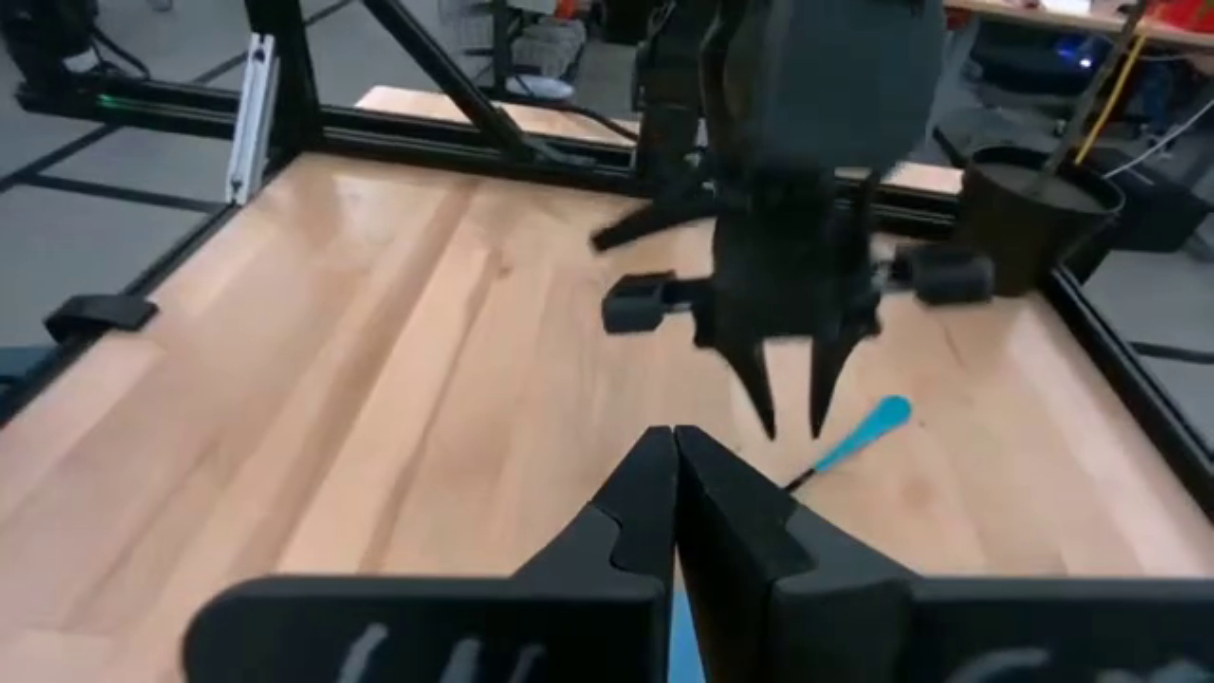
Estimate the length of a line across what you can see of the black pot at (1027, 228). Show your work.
Actual size: about 11.0 cm
Opposite edges: (981, 150), (1066, 252)
Size in the image = sqrt((1066 - 981)^2 + (252 - 150)^2) = 133 px
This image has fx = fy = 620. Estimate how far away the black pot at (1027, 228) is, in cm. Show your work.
Distance = focal length * actual size / size in the image = 620 * 11.0 / 133 = 51.3 cm
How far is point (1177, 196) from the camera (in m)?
2.215
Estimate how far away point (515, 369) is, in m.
0.402
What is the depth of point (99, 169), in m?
1.782
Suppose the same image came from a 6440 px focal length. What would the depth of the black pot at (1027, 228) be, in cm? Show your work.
Distance = focal length * actual size / size in the image = 6440 * 11.0 / 133 = 532.6 cm
